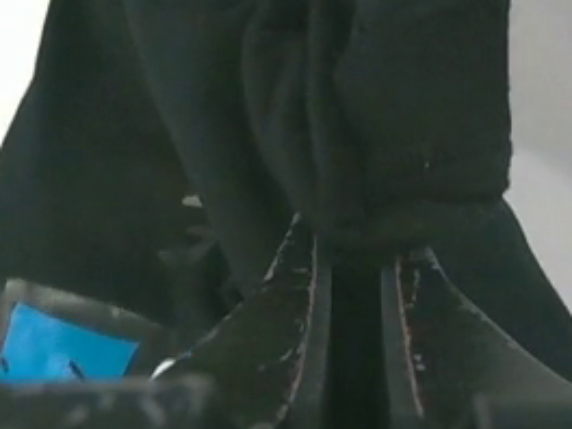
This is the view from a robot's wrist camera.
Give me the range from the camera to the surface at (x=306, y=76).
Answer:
I'd say 5.0 in.
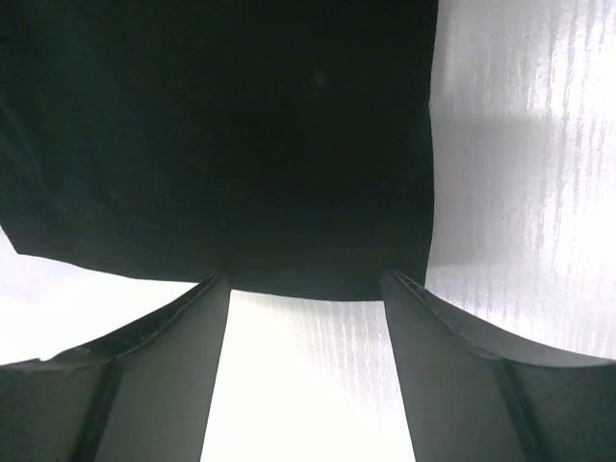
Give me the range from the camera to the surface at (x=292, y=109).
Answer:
I'd say 5.0 in.
